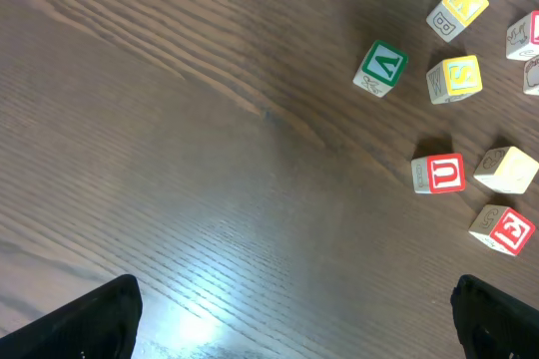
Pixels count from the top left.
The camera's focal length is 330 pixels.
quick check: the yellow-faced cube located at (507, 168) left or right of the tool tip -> right
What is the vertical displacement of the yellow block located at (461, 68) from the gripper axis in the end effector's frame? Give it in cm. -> 3.9 up
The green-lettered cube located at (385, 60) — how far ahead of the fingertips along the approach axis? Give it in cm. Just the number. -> 20.5
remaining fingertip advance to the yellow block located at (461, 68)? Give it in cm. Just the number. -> 20.6
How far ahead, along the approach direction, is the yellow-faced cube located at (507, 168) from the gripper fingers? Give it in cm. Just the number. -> 17.0
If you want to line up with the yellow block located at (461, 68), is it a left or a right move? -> right
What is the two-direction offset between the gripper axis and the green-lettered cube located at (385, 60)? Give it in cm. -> 7.4 to the right, 4.4 up
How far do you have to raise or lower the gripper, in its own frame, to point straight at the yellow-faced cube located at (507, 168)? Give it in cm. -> 3.4 down
